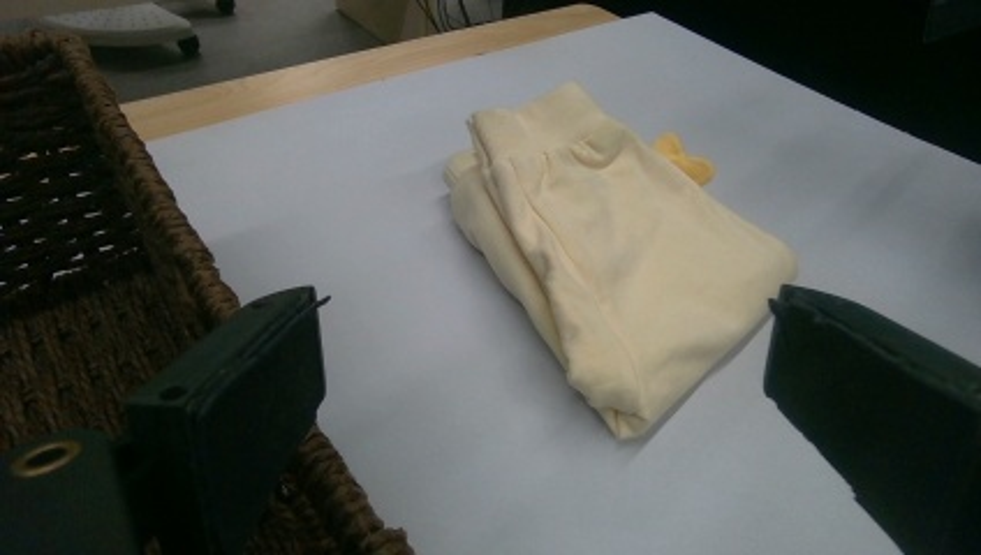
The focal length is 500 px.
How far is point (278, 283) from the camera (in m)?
0.274
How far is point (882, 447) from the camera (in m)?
0.068
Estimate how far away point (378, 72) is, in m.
0.476
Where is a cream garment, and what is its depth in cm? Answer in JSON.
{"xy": [642, 274], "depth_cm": 27.6}
